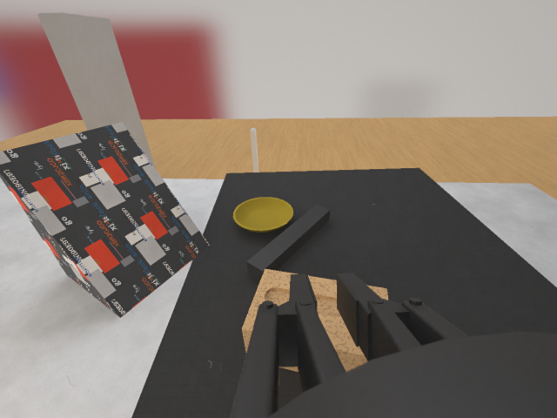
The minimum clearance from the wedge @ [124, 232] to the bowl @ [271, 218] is 43 mm.
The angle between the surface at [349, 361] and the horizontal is 90 deg.
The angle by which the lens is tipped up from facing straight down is 57 deg.
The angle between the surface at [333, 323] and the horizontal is 0 deg.
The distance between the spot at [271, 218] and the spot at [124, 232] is 180 mm.
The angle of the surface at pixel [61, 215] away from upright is 37 deg.
